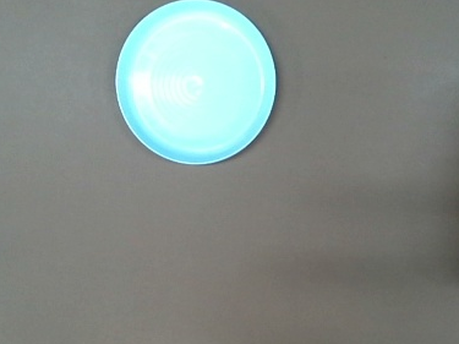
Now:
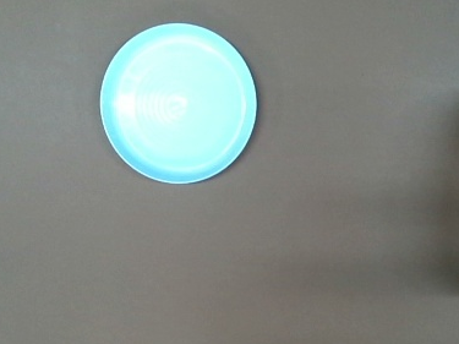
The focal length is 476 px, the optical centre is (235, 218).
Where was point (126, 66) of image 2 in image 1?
[143, 42]
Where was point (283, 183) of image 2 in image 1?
[300, 166]
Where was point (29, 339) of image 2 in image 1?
[39, 318]
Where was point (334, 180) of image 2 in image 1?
[352, 165]
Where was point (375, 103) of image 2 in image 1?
[397, 87]
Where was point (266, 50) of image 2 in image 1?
[287, 30]
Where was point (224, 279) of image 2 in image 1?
[237, 263]
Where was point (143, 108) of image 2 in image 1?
[160, 86]
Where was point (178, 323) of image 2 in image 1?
[188, 307]
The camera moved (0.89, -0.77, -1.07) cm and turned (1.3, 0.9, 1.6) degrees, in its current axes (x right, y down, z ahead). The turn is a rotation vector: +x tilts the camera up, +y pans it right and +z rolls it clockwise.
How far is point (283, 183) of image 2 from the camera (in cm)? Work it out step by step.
In image 1: (300, 166)
Lens distortion: small
With the camera's turn undone = (300, 166) rotated by (-1.3, -0.9, -1.6) degrees = (291, 175)
Parallax in x = 291 - 283 = 8 px, too small to triangulate
Depth by eye ≈ 59.1 cm
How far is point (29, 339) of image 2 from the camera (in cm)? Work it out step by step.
In image 1: (39, 318)
Lens distortion: small
With the camera's turn undone = (39, 318) rotated by (-1.3, -0.9, -1.6) degrees = (32, 336)
Parallax in x = 32 - 29 = 3 px, too small to triangulate
Depth by eye ≈ 62.9 cm
